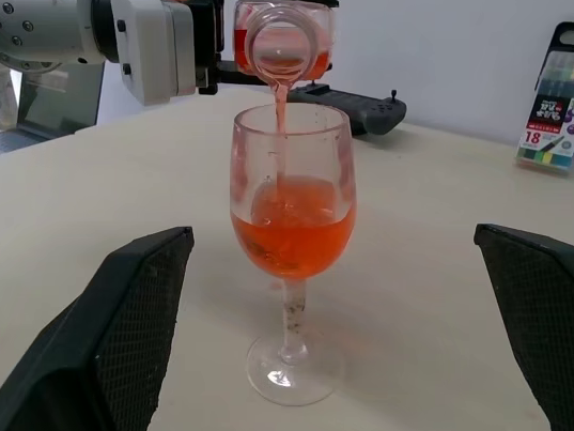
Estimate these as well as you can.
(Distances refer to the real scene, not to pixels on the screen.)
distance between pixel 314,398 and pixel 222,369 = 7 centimetres
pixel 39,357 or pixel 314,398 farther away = pixel 314,398
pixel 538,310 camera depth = 8 centimetres
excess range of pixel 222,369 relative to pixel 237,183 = 7 centimetres
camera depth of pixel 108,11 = 25 centimetres
